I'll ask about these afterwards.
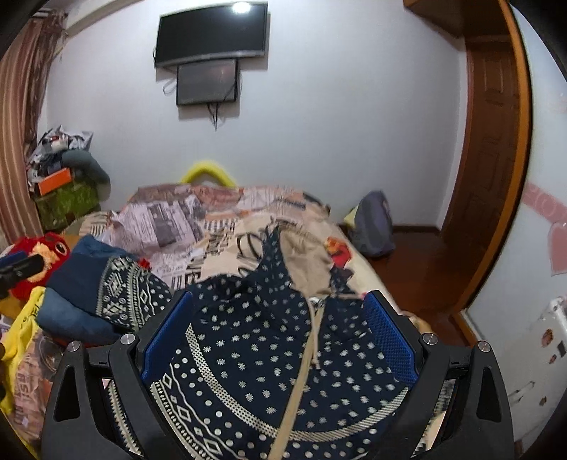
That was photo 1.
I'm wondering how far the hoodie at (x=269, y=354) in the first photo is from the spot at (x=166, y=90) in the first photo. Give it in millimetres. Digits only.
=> 1576
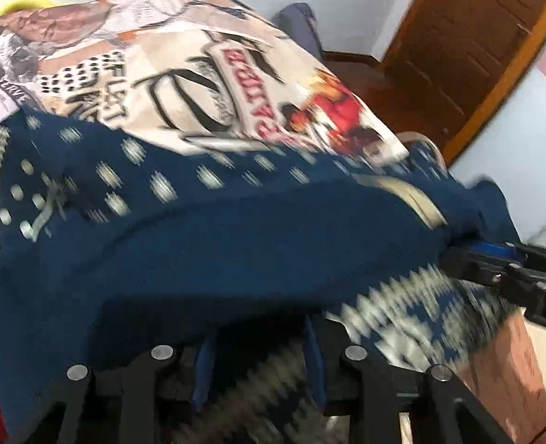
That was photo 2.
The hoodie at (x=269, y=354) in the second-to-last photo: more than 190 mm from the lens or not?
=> Yep
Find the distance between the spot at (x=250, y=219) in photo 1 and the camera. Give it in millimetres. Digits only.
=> 632
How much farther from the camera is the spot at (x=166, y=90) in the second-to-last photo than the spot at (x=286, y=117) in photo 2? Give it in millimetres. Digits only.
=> 755
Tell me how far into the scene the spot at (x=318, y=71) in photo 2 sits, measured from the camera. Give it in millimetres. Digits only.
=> 399
